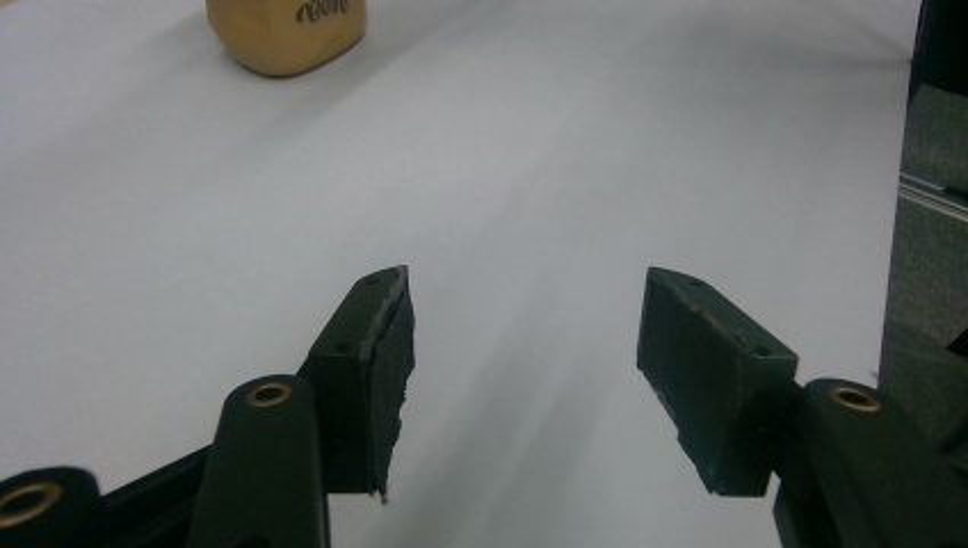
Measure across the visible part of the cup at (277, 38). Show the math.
Real size ≈ 7.5 cm
Edges: (220, 38), (361, 38)
Size in pixels = 361 − 220 = 141 px
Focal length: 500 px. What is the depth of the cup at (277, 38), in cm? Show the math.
Distance = focal length × real size ÷ size in pixels = 500 × 7.5 ÷ 141 = 26.6 cm
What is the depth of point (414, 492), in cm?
16.1
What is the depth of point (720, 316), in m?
0.08
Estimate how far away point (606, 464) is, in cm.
16.9
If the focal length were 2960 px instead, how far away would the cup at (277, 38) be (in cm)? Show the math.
Distance = focal length × real size ÷ size in pixels = 2960 × 7.5 ÷ 141 = 157.4 cm
